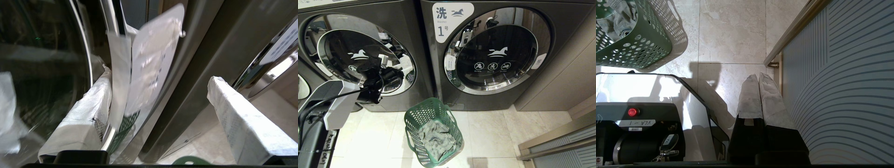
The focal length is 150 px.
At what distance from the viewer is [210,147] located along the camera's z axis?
0.75m

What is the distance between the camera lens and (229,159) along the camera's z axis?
2.398ft

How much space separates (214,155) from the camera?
725mm

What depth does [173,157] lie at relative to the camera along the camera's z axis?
0.69 m
